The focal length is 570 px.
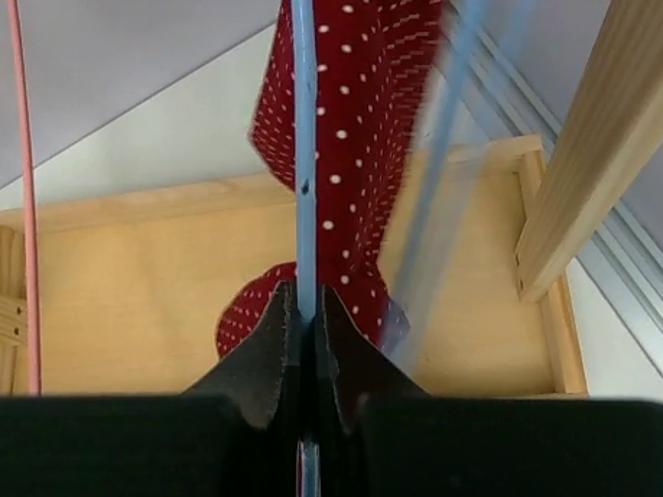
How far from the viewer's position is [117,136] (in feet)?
2.146

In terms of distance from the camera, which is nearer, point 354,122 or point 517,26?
point 354,122

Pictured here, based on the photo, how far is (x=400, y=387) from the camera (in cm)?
8.3

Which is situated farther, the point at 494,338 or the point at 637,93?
the point at 494,338

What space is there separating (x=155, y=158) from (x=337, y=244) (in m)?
0.487

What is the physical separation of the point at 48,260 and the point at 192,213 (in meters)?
0.179

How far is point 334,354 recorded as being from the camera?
0.095m

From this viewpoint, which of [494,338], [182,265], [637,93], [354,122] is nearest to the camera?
[637,93]

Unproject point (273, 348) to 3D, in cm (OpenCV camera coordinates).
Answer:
(-1.0, 1.7, 9.9)

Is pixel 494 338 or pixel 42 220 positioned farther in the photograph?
pixel 42 220

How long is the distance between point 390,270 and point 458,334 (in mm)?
86

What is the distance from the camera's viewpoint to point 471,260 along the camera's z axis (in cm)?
53.6

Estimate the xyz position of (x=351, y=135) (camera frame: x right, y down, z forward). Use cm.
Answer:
(0.7, -4.2, 20.7)

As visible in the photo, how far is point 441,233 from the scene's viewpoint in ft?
1.798

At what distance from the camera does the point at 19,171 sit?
0.658m

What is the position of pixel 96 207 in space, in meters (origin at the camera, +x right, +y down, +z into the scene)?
(-0.247, -0.043, 0.583)

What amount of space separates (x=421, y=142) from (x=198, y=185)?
0.757 ft

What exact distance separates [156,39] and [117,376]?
35.4cm

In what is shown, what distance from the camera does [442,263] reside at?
541 mm

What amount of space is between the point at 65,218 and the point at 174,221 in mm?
118

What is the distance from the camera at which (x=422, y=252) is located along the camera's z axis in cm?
54.7

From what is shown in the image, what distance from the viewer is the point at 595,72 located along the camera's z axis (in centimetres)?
22.0

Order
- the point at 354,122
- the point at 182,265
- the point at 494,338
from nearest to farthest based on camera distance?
the point at 354,122, the point at 494,338, the point at 182,265
